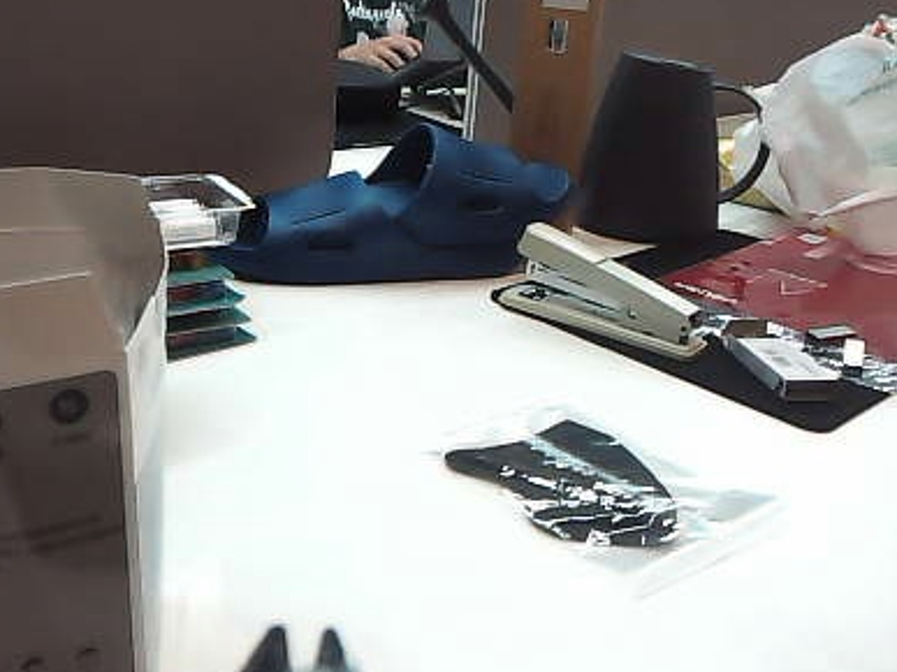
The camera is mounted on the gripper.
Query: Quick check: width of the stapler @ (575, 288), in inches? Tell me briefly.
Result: From the image, the width of the stapler @ (575, 288) is estimated at 2.2 inches.
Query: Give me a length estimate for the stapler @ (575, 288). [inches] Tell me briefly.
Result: The actual length of the stapler @ (575, 288) is close to 5.5 inches.
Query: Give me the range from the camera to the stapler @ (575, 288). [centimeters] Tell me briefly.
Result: The range from the camera to the stapler @ (575, 288) is 80.3 centimeters.
